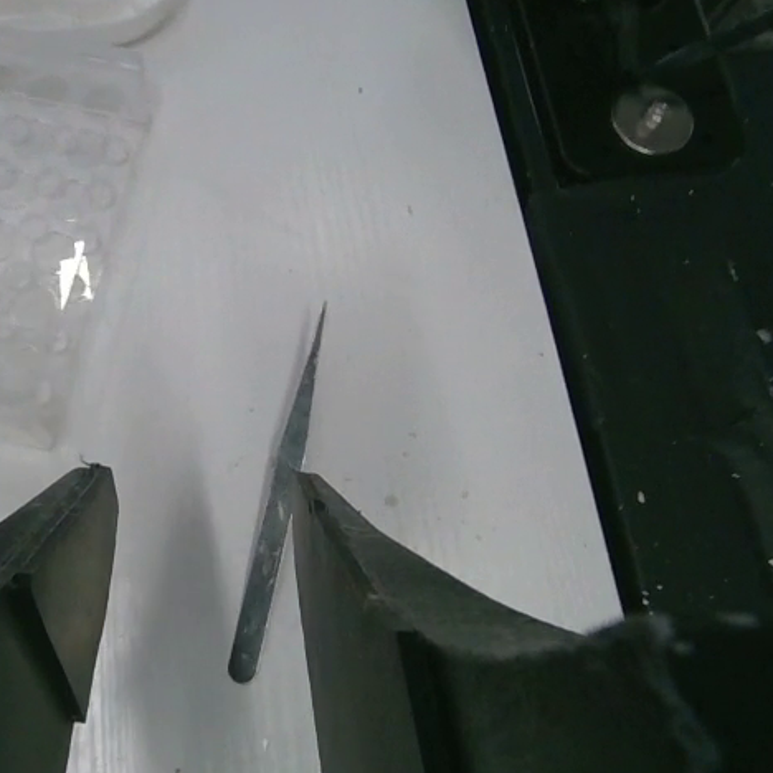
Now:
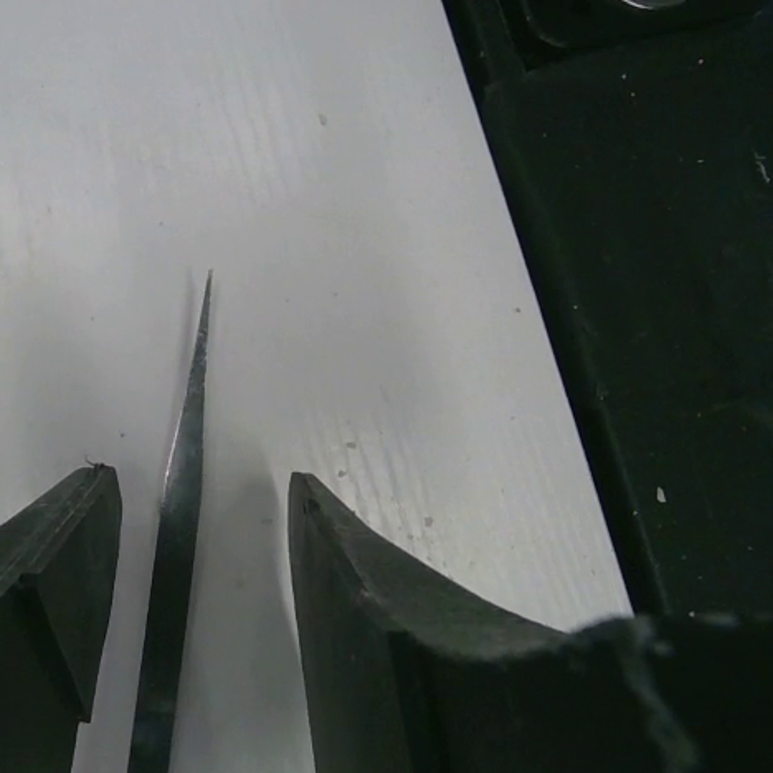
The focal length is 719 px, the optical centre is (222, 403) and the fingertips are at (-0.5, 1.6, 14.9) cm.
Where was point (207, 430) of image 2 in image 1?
[312, 413]
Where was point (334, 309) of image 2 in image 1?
[409, 340]
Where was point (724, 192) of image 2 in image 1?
[702, 285]
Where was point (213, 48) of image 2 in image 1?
[337, 156]
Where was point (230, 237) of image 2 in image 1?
[339, 284]
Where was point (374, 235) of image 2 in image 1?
[441, 292]
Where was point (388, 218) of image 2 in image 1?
[452, 282]
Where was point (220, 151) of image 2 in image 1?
[336, 225]
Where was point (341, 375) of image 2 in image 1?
[410, 387]
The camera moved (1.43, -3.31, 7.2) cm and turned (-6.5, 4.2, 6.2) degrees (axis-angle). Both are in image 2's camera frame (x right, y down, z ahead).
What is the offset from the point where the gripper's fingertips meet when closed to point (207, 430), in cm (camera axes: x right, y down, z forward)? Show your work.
In image 1: (312, 413)
Lens distortion: small
With the camera's turn undone = (312, 413) rotated by (6.5, -4.2, -6.2) degrees = (255, 325)
Disparity in y = 325 − 430 = -105 px
Pixels from centre = 325 − 403 = -78 px
Depth = (focal length × move down − pixels from centre × move ahead) / disparity = (719 × (-3.31) − (-78) × 7.2) / (-105) = (-2379.89 − (-561.6)) / (-105) = -1818.29 / (-105) = 17.3 cm
Right of the camera = (x − centre x) × depth / focal length = (207 − 222) × 17.3 / 719 = -0.4 cm
Down from the camera = (y − centre y) × depth / focal length = (430 − 403) × 17.3 / 719 = 0.6 cm
Offset = (right, down, depth) − fingertips = (-0.4, 0.6, 17.3) − (-0.5, 1.6, 14.9) = (0.1, -1.0, 2.4) cm
Between the fingers? no
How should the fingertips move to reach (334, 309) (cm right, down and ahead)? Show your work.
In image 1: (409, 340)
Lens distortion: small
With the camera's turn undone = (409, 340) rotated by (6.5, -4.2, -6.2) degrees = (344, 241)
Disparity in y = 241 − 309 = -68 px
Pixels from centre = 241 − 403 = -162 px
Depth = (focal length × move down − pixels from centre × move ahead) / disparity = (719 × (-3.31) − (-162) × 7.2) / (-68) = (-2379.89 − (-1166.4)) / (-68) = -1213.49 / (-68) = 17.8 cm
Right of the camera = (x − centre x) × depth / focal length = (334 − 222) × 17.8 / 719 = 2.8 cm
Down from the camera = (y − centre y) × depth / focal length = (309 − 403) × 17.8 / 719 = -2.3 cm
Offset = (right, down, depth) − fingertips = (2.8, -2.3, 17.8) − (-0.5, 1.6, 14.9) = (3.3, -3.9, 2.9) cm
Between the fingers? no
